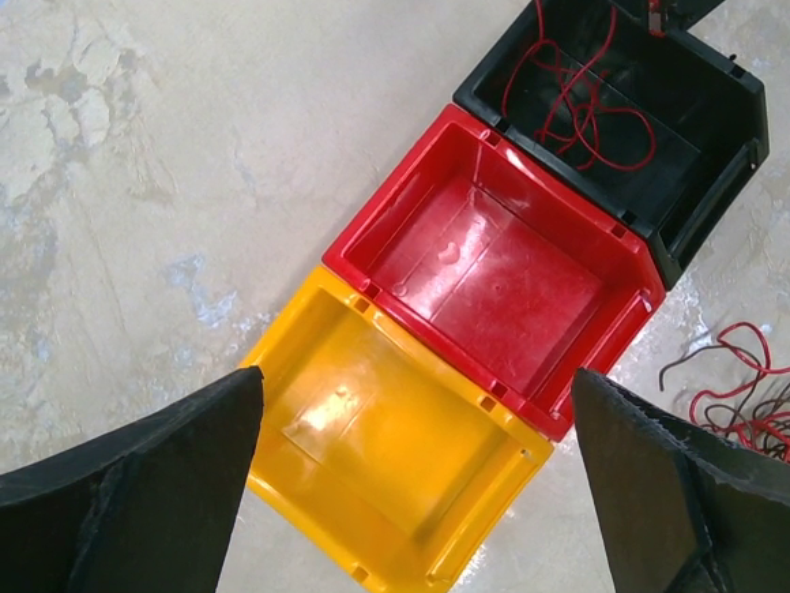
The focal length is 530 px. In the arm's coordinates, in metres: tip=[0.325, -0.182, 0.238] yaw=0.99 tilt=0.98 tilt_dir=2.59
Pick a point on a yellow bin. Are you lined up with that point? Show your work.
Yellow bin: at (388, 457)
Spot straight below the gripper: (437, 372)
Error right in the picture ≈ -0.036 m
Error up in the picture ≈ -0.057 m
Picture right, in the arm's axes = (cos(yaw), sin(yaw)) = (cos(0.99), sin(0.99)) = (0.549, 0.836)
Picture up, in the arm's axes = (-sin(yaw), cos(yaw)) = (-0.836, 0.549)
Move = error right × picture right + error up × picture up = -0.036 × (0.549, 0.836) + (-0.057) × (-0.836, 0.549) = (0.028, -0.061) m
Target = tip + move = (0.325, -0.182) + (0.028, -0.061) = (0.353, -0.243) m
Length of the move = √(0.028² + (-0.061)²) = 0.067 m
Lined up (within 0.02 m)? 0.067 ≥ 0.02, so no
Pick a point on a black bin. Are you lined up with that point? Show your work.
Black bin: at (703, 105)
Spot straight below the gripper: (437, 372)
Error right in the picture ≈ 0.173 m
Error up in the picture ≈ 0.172 m
Picture right, in the arm's axes = (cos(yaw), sin(yaw)) = (cos(0.99), sin(0.99)) = (0.549, 0.836)
Picture up, in the arm's axes = (-sin(yaw), cos(yaw)) = (-0.836, 0.549)
Move = error right × picture right + error up × picture up = 0.173 × (0.549, 0.836) + 0.172 × (-0.836, 0.549) = (-0.049, 0.239) m
Target = tip + move = (0.325, -0.182) + (-0.049, 0.239) = (0.276, 0.057) m
Length of the move = √((-0.049)² + 0.239²) = 0.244 m
Lined up (within 0.02 m)? 0.244 ≥ 0.02, so no
